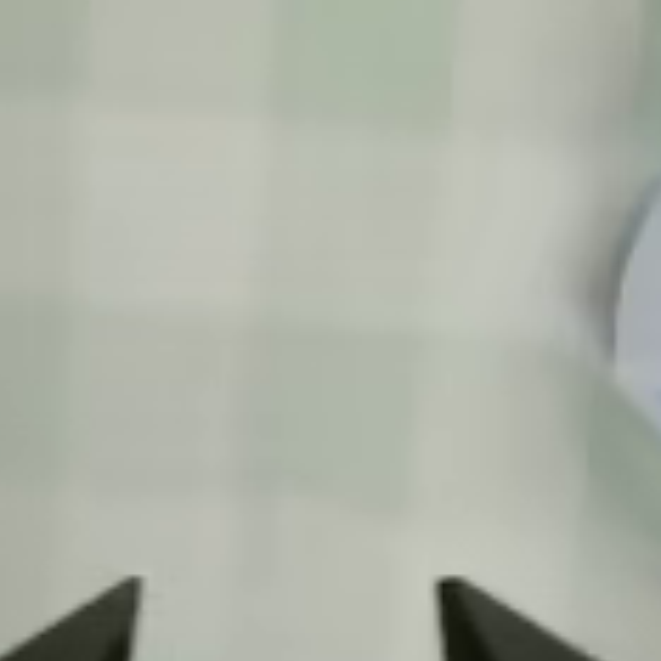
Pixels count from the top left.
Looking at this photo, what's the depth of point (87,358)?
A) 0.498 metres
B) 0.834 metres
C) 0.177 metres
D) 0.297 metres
D) 0.297 metres
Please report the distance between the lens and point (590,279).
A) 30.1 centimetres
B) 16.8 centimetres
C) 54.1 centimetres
A) 30.1 centimetres
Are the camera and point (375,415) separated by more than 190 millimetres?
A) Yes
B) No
A) Yes
